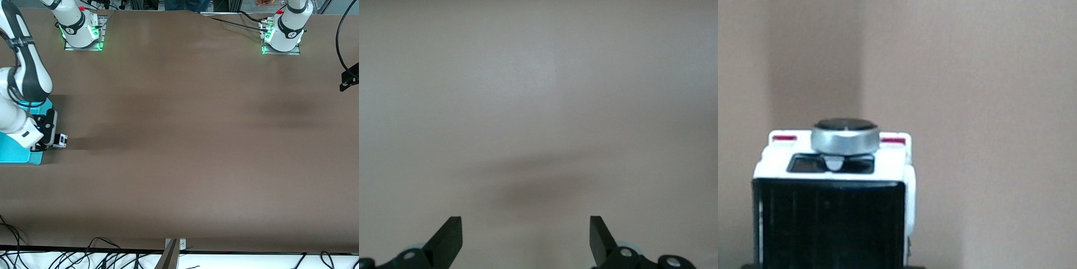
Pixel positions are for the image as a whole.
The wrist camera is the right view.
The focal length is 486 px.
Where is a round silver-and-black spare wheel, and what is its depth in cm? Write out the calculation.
Position in the image: (846, 135)
Opposite edges: (811, 137), (878, 137)
Size in pixels = 878 - 811 = 67 px
Actual size: about 2.3 cm
Depth = focal length * actual size / size in pixels = 486 * 2.3 / 67 = 16.7 cm
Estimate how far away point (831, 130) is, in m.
0.163
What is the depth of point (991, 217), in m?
0.300
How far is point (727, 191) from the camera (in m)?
0.304
